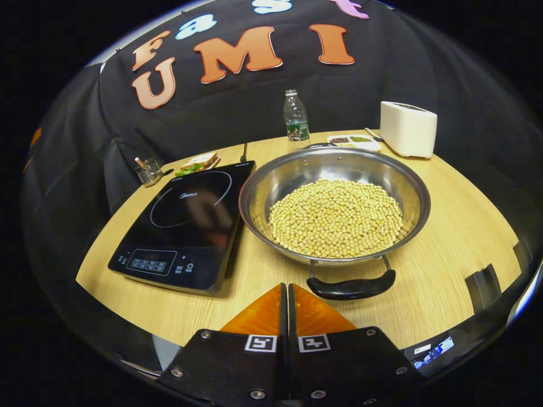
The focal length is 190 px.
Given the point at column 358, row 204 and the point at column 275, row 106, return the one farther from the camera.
point at column 275, row 106
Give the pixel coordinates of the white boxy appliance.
column 407, row 128
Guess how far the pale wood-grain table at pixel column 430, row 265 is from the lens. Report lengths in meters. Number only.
0.150
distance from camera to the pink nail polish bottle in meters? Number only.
No pink nail polish bottle visible
